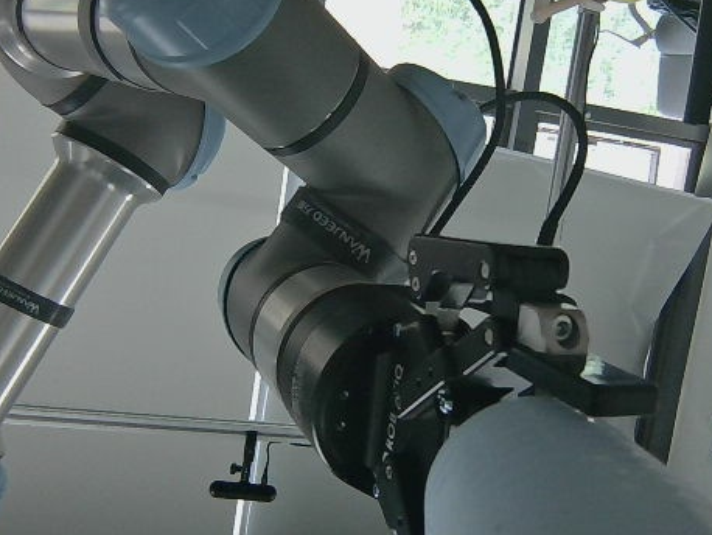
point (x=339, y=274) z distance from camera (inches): 14
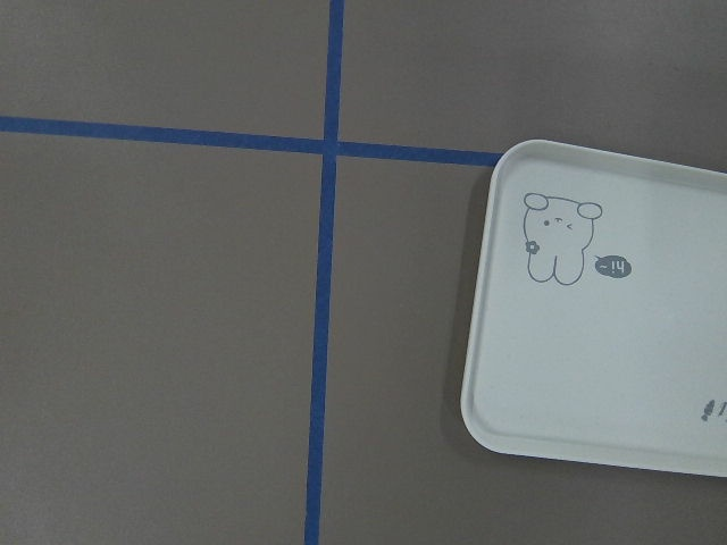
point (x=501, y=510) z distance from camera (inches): 15
